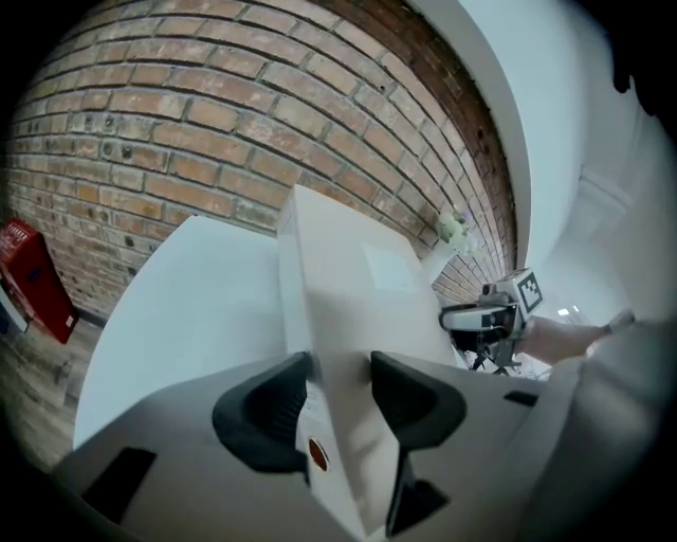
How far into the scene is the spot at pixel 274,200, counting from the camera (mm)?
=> 343 millimeters
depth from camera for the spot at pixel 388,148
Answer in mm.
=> 332 millimeters
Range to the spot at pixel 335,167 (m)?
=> 0.334 meters
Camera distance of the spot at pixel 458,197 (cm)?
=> 48.3 centimeters
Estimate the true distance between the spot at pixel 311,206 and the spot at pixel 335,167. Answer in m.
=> 0.273 meters
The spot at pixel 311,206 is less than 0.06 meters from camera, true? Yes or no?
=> no
